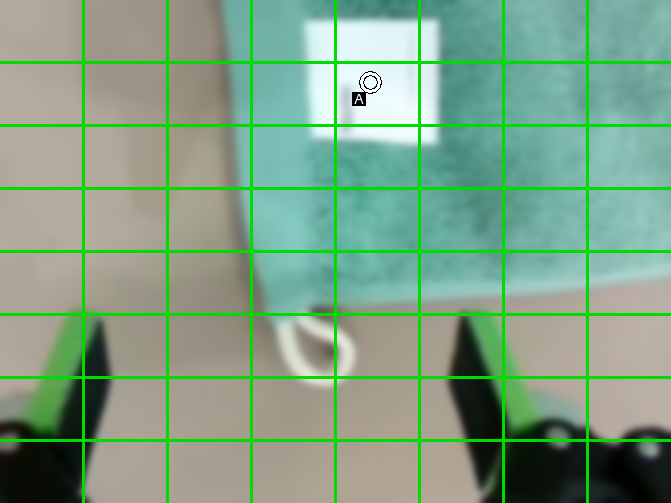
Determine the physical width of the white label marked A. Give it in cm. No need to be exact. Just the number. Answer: 3
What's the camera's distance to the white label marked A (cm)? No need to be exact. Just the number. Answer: 15
